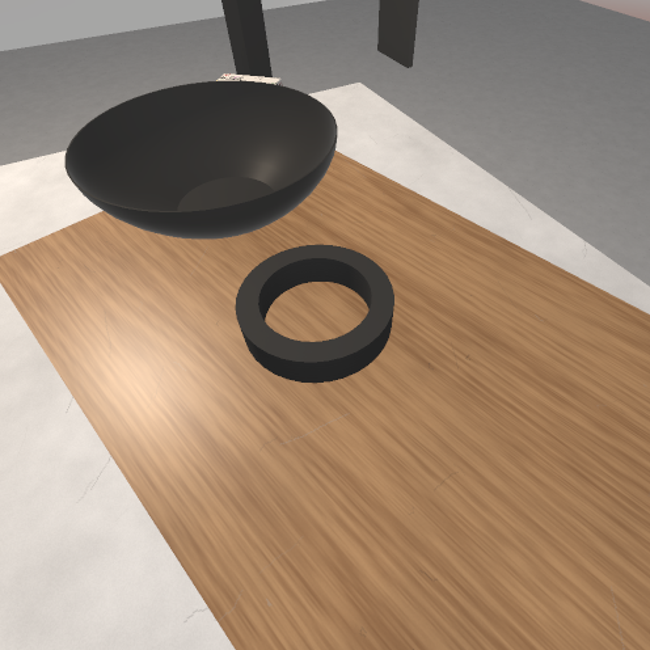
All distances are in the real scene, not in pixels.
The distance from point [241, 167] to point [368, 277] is 21cm.
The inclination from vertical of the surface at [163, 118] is 31 degrees.
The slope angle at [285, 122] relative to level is 53 degrees.
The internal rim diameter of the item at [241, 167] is 20cm.
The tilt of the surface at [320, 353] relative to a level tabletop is 0 degrees.
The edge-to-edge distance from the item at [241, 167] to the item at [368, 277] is 2cm.
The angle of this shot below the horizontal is 51 degrees.
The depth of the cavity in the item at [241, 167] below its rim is 6cm.
